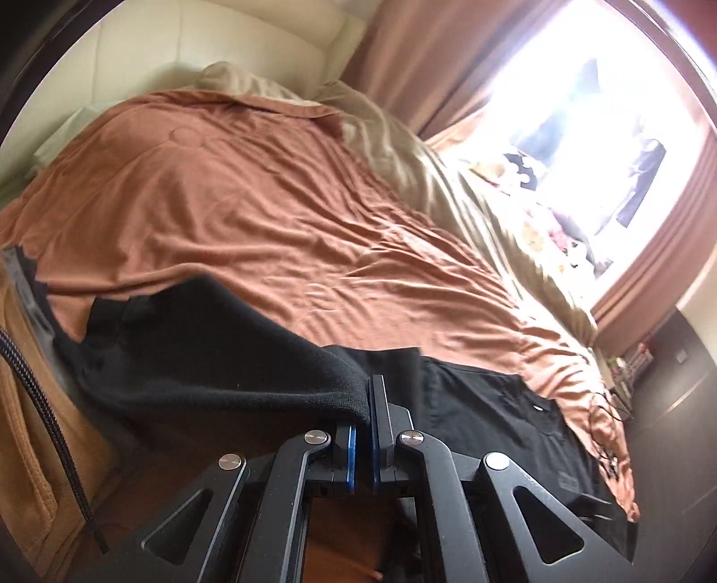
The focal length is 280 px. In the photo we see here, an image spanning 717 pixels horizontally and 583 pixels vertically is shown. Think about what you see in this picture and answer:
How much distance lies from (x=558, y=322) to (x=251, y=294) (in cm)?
108.3

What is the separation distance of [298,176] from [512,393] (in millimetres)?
572

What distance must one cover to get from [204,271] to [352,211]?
0.339 meters

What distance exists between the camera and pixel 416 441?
0.073 m

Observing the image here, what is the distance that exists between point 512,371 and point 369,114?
88.3 centimetres

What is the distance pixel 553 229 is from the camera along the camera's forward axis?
1.293 metres

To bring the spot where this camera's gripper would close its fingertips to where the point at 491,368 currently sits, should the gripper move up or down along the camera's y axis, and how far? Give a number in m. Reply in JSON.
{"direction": "down", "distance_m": 0.075}

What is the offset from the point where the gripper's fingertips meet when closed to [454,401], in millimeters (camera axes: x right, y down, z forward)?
(130, 90, 216)

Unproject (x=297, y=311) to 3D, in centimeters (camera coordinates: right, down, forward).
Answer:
(-7.6, 0.2, 33.2)

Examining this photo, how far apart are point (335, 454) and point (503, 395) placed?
442 millimetres

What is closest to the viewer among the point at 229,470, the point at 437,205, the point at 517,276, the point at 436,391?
the point at 229,470

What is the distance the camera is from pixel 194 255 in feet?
0.897

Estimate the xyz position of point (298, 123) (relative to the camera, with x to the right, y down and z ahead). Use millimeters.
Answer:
(-136, -413, 497)

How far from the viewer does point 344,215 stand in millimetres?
510

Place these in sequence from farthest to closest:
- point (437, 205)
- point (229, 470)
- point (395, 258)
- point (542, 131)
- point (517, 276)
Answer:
point (542, 131) > point (517, 276) > point (437, 205) > point (395, 258) > point (229, 470)

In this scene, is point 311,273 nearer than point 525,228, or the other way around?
point 311,273

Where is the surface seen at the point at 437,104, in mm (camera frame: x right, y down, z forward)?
(345, -911, 934)

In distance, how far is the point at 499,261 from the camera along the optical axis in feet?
2.579

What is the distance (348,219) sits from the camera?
0.510m

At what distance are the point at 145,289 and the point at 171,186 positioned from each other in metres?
0.131

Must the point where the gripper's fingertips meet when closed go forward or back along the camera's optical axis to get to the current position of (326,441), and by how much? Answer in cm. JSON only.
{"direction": "back", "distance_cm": 5.5}

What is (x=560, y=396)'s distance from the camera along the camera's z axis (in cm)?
51.6

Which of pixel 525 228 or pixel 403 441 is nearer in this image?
pixel 403 441

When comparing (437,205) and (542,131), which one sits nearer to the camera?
(437,205)

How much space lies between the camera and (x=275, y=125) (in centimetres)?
44.0

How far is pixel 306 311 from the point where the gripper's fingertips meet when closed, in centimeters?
22.2

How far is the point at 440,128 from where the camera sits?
1.018m
